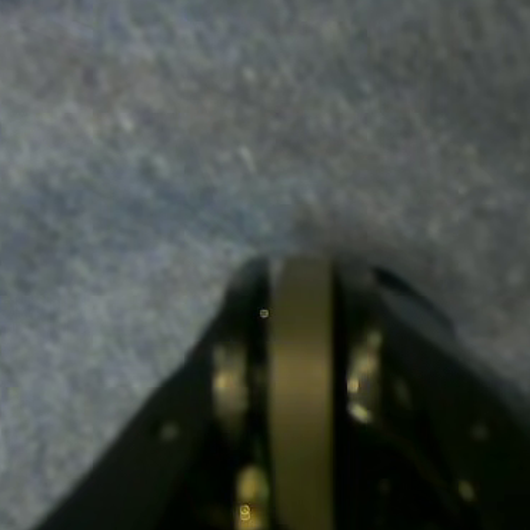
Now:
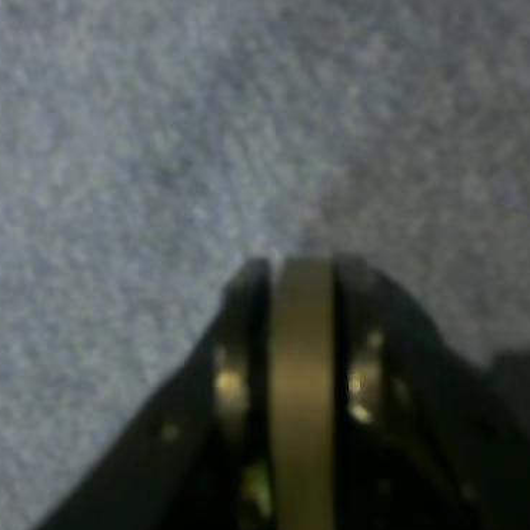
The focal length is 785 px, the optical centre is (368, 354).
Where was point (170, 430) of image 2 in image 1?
on the gripper
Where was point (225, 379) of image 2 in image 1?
on the gripper
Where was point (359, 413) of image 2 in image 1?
on the gripper
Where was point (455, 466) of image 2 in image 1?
on the gripper
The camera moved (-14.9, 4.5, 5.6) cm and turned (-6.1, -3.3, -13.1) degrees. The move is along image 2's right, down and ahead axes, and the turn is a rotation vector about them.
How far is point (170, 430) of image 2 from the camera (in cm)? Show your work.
Match in image 1: it moves with the camera, so can't triangulate
Depth ≈ 8.4 cm
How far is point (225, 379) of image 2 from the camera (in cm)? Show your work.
Match in image 1: it moves with the camera, so can't triangulate
Depth ≈ 8.9 cm
